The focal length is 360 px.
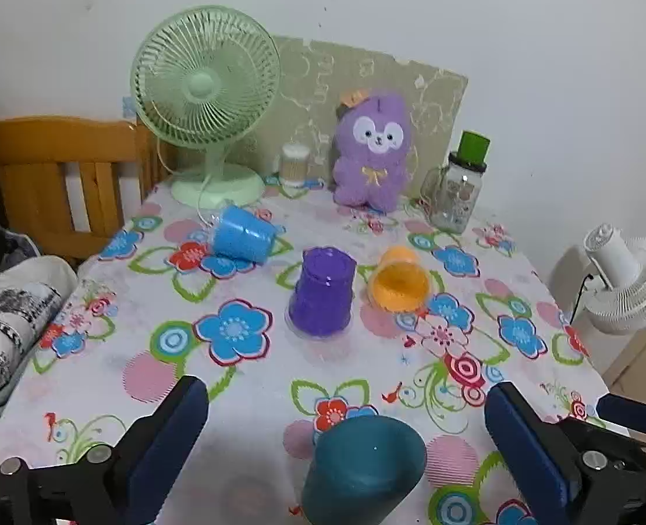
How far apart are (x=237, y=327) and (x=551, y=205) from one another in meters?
0.801

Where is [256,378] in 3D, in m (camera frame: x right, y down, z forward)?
(-0.065, 0.111, 0.327)

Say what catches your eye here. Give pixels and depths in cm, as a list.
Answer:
- orange cup (398, 279): 44.8 cm
- green fan (206, 106): 44.4 cm
- purple plush toy (373, 153): 60.7 cm
- wooden chair (61, 177): 67.6 cm
- blue cup (241, 235): 44.3 cm
- flowered tablecloth (254, 397): 30.9 cm

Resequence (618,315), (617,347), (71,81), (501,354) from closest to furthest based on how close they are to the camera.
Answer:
(501,354), (71,81), (618,315), (617,347)

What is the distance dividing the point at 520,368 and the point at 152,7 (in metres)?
0.862

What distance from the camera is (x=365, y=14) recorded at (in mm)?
544

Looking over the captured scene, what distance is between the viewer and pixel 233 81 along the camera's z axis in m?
0.436

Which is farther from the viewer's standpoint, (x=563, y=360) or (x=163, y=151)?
(x=163, y=151)

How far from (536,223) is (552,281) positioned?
227 mm

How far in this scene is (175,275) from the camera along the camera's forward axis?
16.89 inches

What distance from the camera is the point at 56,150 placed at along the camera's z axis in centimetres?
61.9

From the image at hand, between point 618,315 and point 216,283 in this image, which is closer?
point 216,283

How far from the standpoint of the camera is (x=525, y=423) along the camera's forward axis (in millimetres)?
81

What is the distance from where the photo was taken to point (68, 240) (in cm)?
76.0

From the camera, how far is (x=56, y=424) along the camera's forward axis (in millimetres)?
234

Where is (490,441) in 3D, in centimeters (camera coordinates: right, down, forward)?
(16.4, 17.6, 29.3)

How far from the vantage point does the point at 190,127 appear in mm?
466

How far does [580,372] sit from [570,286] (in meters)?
0.654
